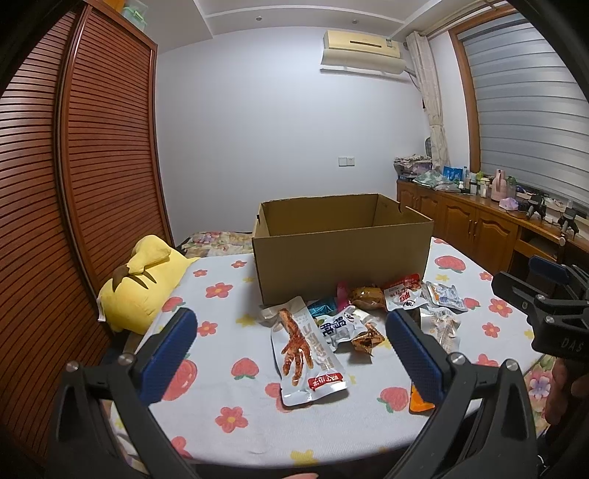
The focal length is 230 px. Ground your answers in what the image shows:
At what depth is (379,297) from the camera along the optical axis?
12.42 inches

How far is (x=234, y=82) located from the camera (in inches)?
67.37

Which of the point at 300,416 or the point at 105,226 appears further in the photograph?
the point at 105,226

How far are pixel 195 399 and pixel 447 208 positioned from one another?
1896mm

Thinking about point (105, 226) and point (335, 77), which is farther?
point (335, 77)

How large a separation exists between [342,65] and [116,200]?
221.5 cm

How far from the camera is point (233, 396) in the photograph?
207mm

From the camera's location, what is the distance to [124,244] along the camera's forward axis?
30.83 inches

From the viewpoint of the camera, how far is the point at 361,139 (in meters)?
2.039

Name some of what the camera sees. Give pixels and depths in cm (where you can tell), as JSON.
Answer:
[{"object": "open brown cardboard box", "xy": [342, 254], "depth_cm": 33.6}, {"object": "slatted wooden wardrobe", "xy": [81, 155]}, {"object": "gold candy wrapper", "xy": [366, 339], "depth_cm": 25.2}, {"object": "yellow plush toy", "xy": [144, 284], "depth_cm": 55.4}, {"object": "flower-print cloth", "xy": [228, 398], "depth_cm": 20.4}, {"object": "silver chicken-foot packet", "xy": [307, 357], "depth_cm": 24.0}]

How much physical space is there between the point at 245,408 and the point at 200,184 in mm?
2196

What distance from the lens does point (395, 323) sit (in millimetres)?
96

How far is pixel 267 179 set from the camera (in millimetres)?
2116

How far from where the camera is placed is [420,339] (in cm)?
7.5

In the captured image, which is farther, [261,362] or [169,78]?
[169,78]

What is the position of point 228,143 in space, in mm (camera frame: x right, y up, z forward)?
(-613, 965, 1942)

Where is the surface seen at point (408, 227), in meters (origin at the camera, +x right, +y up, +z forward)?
(0.185, 0.027, 0.328)

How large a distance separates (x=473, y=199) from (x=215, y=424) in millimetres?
1819
